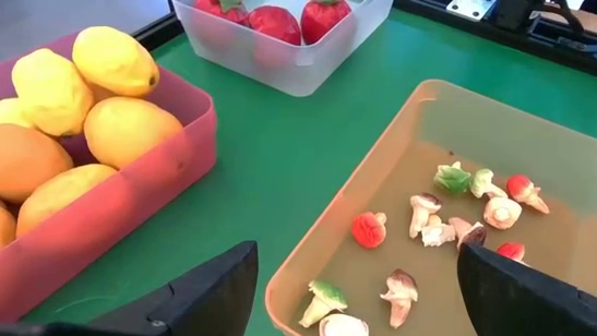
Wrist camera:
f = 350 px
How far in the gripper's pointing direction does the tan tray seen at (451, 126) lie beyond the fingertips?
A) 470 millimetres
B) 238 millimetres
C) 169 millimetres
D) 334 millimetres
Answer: B
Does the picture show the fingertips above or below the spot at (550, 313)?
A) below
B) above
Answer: B
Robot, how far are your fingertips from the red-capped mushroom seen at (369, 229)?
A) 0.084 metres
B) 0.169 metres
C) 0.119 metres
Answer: B
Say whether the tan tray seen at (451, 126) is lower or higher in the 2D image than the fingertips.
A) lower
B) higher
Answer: B
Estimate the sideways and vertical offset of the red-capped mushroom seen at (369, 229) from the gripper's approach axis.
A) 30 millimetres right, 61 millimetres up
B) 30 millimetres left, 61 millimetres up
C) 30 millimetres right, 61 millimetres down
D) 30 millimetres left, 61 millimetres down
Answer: C
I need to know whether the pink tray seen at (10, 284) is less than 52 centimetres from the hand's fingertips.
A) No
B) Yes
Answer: B
